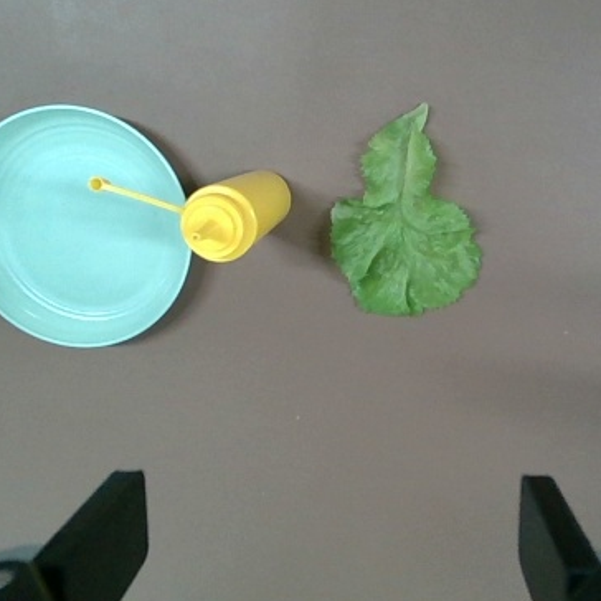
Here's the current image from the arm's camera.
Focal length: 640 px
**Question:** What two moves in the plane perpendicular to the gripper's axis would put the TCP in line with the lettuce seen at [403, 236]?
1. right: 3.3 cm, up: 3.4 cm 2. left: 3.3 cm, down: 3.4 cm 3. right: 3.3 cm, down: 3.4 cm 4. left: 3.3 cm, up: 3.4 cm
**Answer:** 1

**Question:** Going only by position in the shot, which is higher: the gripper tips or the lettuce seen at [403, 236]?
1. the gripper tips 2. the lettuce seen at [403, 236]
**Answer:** 2

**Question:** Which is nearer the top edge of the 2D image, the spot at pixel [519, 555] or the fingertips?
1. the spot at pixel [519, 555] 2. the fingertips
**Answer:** 2

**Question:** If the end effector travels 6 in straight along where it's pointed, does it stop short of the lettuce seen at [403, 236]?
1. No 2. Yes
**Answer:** 2

